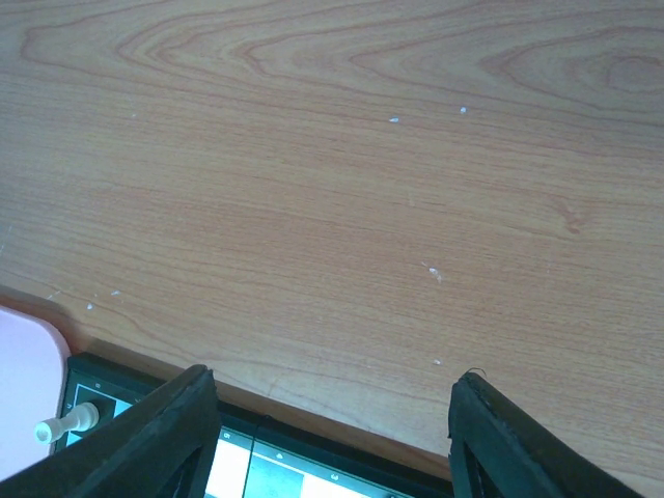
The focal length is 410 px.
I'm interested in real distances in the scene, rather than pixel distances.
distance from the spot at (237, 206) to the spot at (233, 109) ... 6.0 cm.
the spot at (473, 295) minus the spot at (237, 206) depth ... -4.1 cm.
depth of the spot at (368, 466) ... 20.9 cm.
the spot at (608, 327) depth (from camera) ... 18.9 cm.
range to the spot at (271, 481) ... 22.0 cm.
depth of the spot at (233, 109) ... 24.9 cm.
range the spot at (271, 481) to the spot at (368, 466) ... 5.5 cm.
